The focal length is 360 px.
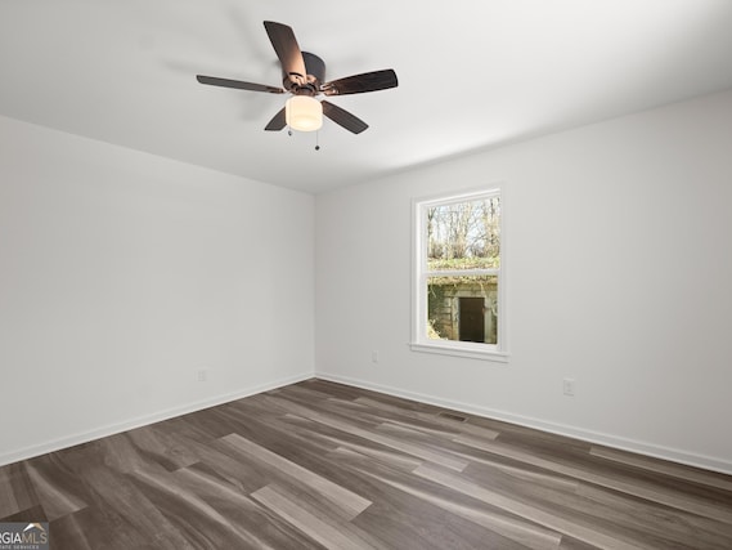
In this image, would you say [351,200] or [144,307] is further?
[351,200]

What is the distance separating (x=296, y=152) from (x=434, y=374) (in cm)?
259

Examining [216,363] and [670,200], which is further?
[216,363]

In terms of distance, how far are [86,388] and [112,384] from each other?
0.58 feet

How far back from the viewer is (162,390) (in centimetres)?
345

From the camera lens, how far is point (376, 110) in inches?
100

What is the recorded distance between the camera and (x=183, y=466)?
2504 mm

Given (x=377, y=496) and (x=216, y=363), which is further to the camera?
(x=216, y=363)

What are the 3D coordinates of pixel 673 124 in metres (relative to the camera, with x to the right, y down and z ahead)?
(2.15, -1.05, 2.41)

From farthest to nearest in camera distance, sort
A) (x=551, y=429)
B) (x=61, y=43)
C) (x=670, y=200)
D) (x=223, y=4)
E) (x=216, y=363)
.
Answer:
(x=216, y=363), (x=551, y=429), (x=670, y=200), (x=61, y=43), (x=223, y=4)

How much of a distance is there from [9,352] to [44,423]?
59cm

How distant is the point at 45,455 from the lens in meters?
2.73

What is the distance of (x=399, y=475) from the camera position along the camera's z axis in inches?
91.2

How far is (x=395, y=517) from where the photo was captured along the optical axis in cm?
192

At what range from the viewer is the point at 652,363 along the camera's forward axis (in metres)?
2.47

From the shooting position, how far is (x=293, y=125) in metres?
2.00

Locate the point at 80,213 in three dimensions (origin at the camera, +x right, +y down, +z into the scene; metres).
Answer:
(-2.34, -0.51, 3.01)

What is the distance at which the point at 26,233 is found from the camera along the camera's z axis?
2758 millimetres

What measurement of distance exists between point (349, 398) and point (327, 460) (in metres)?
1.36

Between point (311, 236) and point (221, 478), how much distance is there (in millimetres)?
3170

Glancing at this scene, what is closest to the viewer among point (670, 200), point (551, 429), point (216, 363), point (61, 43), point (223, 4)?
point (223, 4)

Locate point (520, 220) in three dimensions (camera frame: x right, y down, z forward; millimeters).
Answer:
(1380, -481, 3118)

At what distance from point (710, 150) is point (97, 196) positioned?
15.3 feet
